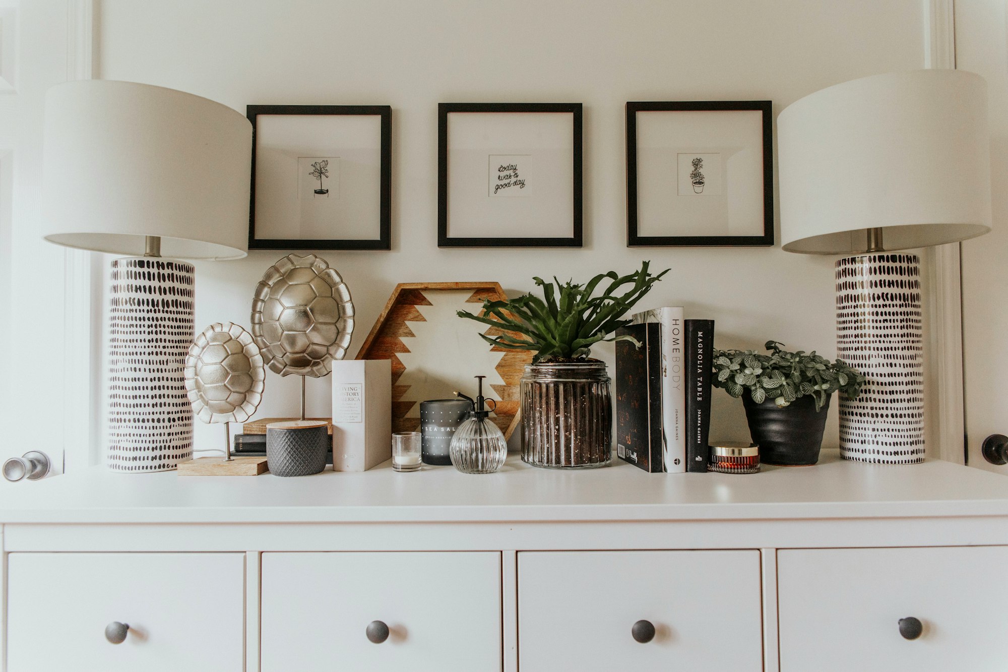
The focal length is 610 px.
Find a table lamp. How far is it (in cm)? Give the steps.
Location: (880, 212)
Edge pixels: (874, 460), (892, 76)
Size in pixels = sqrt((892 - 874)^2 + (460 - 76)^2) = 384 px
True size: about 60.6 cm
Depth = focal length * true size / size in pixels = 610 * 60.6 / 384 = 96.3 cm
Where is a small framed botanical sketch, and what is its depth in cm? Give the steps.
Location: (699, 174)
Edge pixels: (627, 192), (772, 155)
Size in pixels = sqrt((772 - 627)^2 + (192 - 155)^2) = 150 px
True size: about 29.6 cm
Depth = focal length * true size / size in pixels = 610 * 29.6 / 150 = 120.4 cm
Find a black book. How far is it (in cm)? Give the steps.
Location: (698, 390)
Edge pixels: (696, 469), (700, 320)
Size in pixels = sqrt((700 - 696)^2 + (469 - 320)^2) = 149 px
True size: about 23.8 cm
Depth = focal length * true size / size in pixels = 610 * 23.8 / 149 = 97.4 cm
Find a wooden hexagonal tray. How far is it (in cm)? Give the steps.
Location: (443, 351)
Edge pixels: (383, 311), (520, 404)
Size in pixels = sqrt((520 - 383)^2 + (404 - 311)^2) = 166 px
True size: about 32.3 cm
Depth = focal length * true size / size in pixels = 610 * 32.3 / 166 = 118.7 cm
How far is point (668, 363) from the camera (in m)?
0.97
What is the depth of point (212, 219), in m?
0.98
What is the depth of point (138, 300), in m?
1.00
